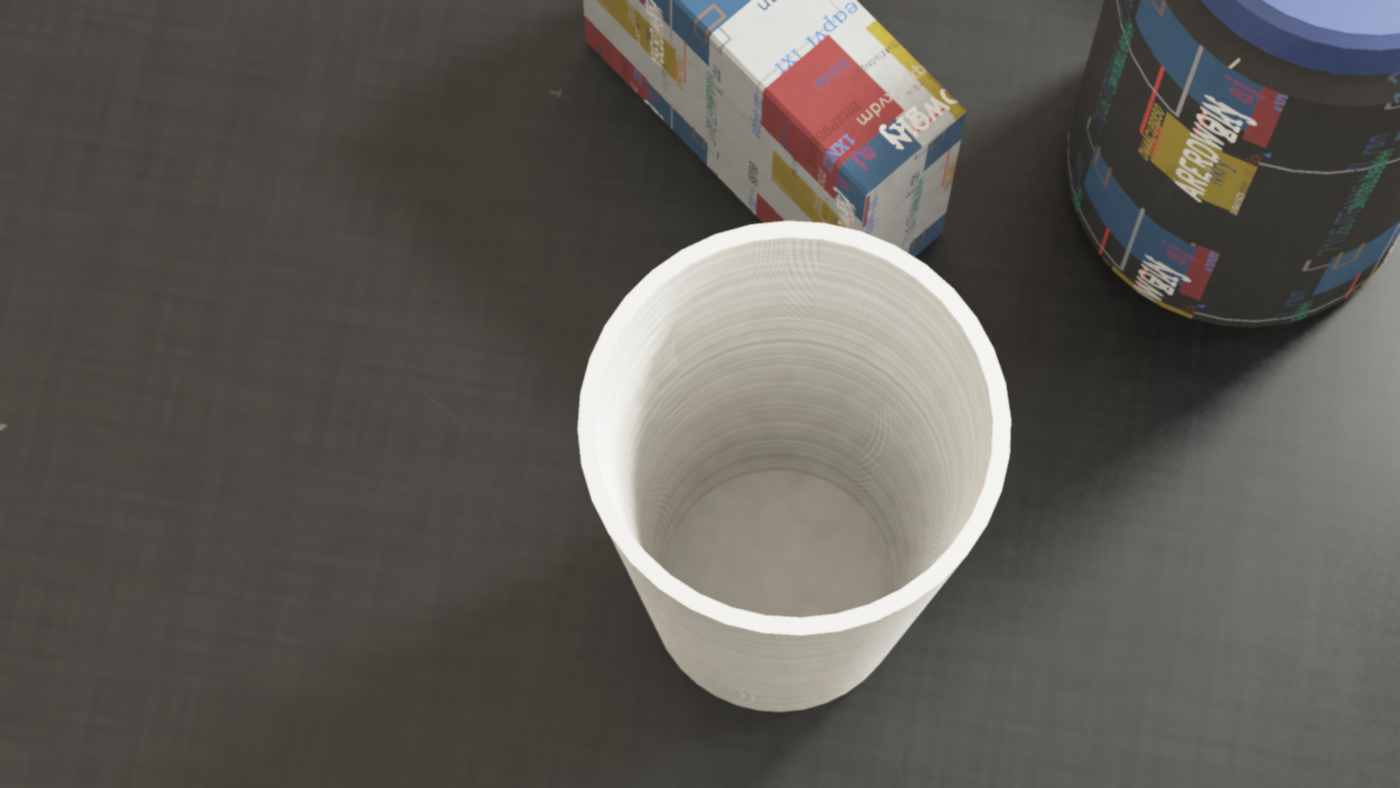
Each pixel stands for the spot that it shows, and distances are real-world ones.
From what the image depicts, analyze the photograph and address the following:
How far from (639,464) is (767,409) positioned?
3.8 centimetres

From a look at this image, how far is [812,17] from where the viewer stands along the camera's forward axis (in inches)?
26.65

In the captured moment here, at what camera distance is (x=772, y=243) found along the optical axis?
61.9 cm

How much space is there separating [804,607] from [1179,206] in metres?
0.113

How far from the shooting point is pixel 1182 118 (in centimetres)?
64.3

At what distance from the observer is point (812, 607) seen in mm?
709

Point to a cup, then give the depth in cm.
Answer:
[791, 453], 70.9 cm

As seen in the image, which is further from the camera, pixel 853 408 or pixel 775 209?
pixel 775 209

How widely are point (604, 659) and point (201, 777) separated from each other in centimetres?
8.5

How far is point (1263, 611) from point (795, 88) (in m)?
0.148

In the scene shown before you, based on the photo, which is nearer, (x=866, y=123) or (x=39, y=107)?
(x=866, y=123)

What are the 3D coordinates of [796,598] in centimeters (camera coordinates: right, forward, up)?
(2.0, 71.0, -4.2)

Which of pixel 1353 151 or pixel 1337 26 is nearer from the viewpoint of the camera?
pixel 1337 26

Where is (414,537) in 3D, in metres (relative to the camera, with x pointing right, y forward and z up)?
(-0.059, 0.717, -0.030)

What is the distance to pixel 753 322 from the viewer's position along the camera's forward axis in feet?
2.128

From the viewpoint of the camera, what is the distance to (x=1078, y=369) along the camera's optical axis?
0.729 meters

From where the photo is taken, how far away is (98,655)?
0.710 meters

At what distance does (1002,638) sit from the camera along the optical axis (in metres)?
0.712
